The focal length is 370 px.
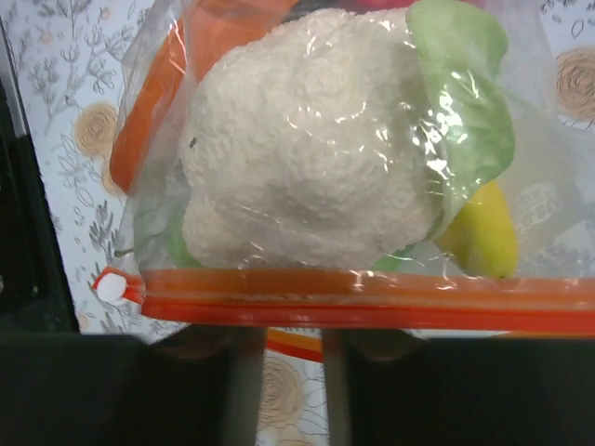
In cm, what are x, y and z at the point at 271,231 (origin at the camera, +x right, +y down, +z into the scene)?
(-0.7, 0.1, 10.0)

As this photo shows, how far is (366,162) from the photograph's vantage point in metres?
0.094

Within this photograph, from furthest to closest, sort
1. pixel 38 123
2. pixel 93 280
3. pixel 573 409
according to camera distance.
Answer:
1. pixel 38 123
2. pixel 93 280
3. pixel 573 409

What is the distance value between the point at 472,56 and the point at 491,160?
30 mm

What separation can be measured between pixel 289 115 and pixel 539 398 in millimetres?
78

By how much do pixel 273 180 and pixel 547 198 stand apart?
0.525ft

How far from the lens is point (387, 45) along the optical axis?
0.097 meters

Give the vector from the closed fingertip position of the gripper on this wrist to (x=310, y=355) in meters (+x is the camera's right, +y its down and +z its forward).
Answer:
(0.008, 0.052, 0.052)

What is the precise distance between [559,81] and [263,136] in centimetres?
18.5

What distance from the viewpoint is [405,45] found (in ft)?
0.318

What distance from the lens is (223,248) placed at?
0.336 ft

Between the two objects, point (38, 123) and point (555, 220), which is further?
point (38, 123)

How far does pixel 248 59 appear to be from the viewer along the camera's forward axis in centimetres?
9.9

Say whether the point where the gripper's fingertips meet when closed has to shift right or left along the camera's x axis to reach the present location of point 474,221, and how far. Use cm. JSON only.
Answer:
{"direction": "right", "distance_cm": 5.6}

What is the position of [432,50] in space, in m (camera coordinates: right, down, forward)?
(0.036, -0.048, 0.098)

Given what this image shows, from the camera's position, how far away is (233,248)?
102mm

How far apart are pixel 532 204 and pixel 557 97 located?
0.199ft

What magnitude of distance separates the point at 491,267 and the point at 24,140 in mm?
324

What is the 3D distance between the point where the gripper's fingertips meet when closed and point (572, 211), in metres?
0.147

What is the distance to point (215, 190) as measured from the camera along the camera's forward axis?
100 millimetres

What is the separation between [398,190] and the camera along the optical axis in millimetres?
99

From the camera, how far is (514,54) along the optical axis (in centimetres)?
19.3

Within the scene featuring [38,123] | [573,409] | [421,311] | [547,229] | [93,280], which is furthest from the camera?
[38,123]

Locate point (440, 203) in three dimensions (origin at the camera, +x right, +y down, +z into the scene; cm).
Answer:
(4.0, -0.7, 10.2)

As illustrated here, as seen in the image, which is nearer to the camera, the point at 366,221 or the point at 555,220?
the point at 366,221

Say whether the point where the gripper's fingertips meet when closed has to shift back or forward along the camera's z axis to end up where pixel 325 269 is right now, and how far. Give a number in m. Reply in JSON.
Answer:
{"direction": "back", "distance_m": 0.052}

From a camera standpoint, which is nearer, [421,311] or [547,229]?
[421,311]
